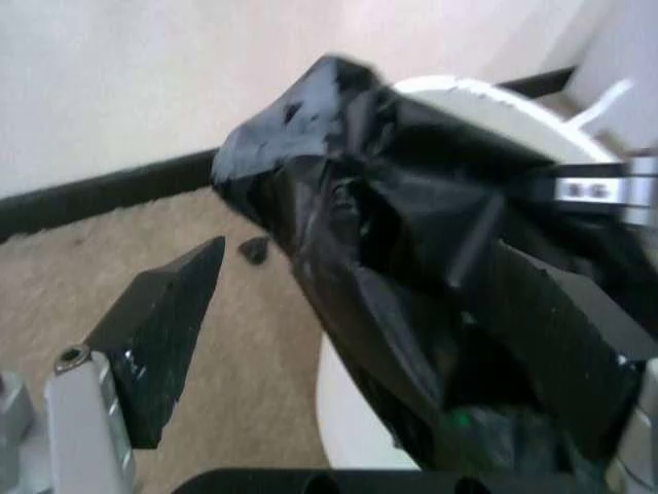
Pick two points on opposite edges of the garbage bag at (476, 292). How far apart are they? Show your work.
True size ~ 20.8 cm
Edge pixels: (300, 78), (610, 455)
Apparent size = sqrt((610 - 300)**2 + (455 - 78)**2) = 488 px
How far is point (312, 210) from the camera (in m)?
0.20
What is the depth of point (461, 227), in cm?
19.2
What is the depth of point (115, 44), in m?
0.38
